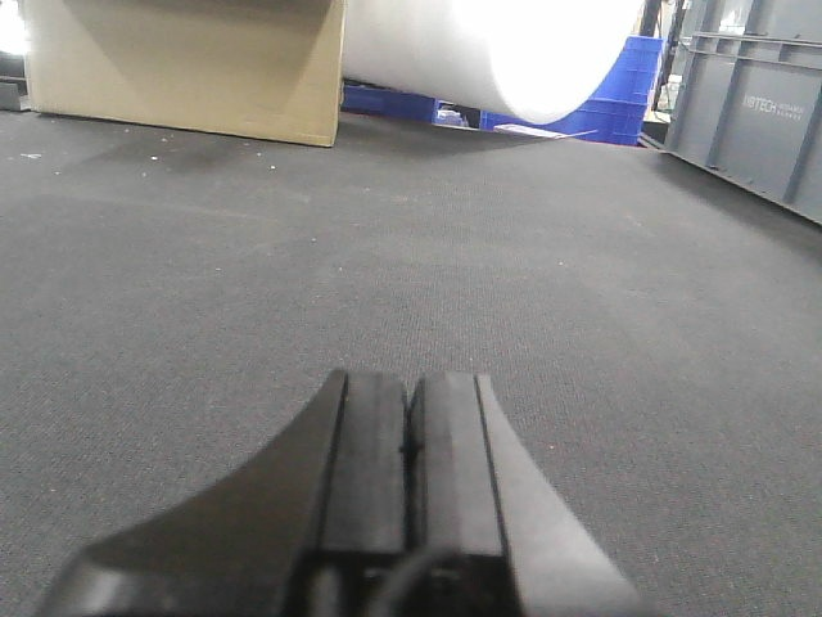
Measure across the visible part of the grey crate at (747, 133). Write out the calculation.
True size: about 23.3 cm
Edge pixels: (743, 186), (757, 37)
Size in the image = sqrt((757 - 743)^2 + (186 - 37)^2) = 150 px
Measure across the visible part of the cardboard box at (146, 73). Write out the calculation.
True size: about 44.2 cm
Edge pixels: (27, 73), (341, 73)
Size in the image = 341 - 27 = 314 px
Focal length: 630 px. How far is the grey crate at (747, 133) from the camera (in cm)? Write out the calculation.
Distance = focal length * true size / size in the image = 630 * 23.3 / 150 = 97.9 cm
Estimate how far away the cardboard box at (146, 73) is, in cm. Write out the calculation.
Distance = focal length * true size / size in the image = 630 * 44.2 / 314 = 88.7 cm
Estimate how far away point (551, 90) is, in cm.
115.3
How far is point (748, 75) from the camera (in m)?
1.020
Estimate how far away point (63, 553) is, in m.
0.240
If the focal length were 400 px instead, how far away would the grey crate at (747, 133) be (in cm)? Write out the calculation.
Distance = focal length * true size / size in the image = 400 * 23.3 / 150 = 62.1 cm
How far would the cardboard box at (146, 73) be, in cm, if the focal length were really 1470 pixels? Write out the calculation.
Distance = focal length * true size / size in the image = 1470 * 44.2 / 314 = 206.9 cm
